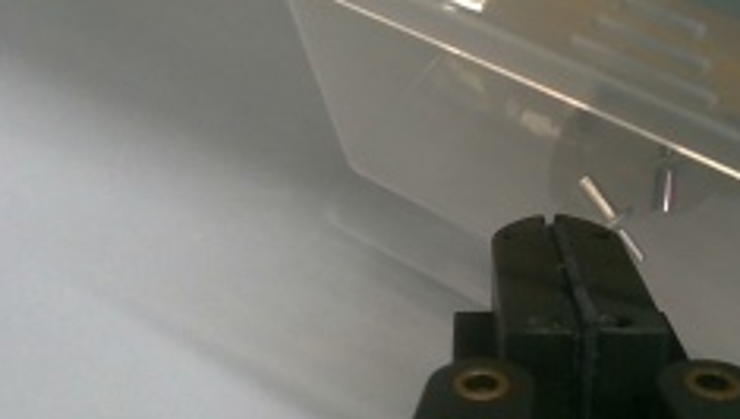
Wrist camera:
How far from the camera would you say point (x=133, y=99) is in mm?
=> 197 millimeters or so.
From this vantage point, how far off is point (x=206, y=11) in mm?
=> I'd estimate 209 millimeters.
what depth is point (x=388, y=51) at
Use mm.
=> Around 191 millimeters.
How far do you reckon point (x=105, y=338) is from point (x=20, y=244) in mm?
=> It comes to 36 millimeters.
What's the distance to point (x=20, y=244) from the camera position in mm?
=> I'd estimate 179 millimeters.
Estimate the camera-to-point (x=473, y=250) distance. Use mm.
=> About 157 millimeters.
